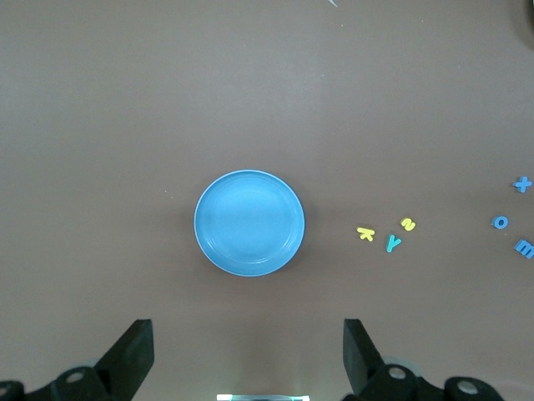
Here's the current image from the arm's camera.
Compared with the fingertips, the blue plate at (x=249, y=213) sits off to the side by twenty-eight millimetres left.
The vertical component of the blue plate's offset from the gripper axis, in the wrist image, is seven millimetres up.
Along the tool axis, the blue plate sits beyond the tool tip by four hundred thirty-eight millimetres.
